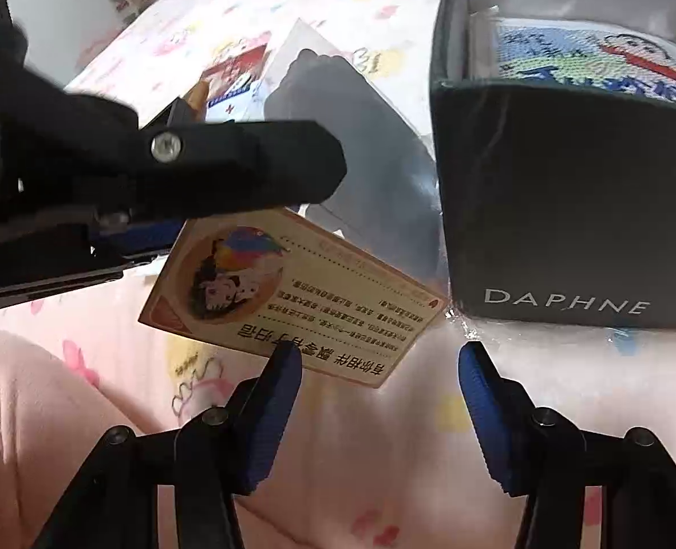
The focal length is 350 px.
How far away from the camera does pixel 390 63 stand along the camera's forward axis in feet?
0.801

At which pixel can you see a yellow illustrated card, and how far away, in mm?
(292, 300), 116 mm

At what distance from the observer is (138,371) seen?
20.7 centimetres

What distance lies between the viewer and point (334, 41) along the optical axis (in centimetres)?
28.7

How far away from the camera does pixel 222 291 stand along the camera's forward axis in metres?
0.105

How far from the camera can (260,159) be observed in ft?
0.236

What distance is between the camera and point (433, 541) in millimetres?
124

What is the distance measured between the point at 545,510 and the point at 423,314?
9.8cm

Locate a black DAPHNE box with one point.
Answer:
[601,232]

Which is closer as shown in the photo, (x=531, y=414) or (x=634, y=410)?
(x=531, y=414)

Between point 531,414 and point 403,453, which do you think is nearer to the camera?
point 531,414

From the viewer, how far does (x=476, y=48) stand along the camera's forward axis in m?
0.182

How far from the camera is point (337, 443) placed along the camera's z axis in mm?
156

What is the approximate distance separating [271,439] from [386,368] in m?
0.075

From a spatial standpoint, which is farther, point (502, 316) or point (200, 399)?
point (200, 399)

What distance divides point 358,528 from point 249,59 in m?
0.411

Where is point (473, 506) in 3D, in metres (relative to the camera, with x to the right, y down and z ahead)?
(0.056, 0.105, 0.124)

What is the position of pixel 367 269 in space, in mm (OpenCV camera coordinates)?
(10, -2, 118)

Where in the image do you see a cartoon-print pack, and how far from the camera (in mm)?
(584, 54), 152 mm

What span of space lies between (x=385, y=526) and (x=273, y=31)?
0.468m
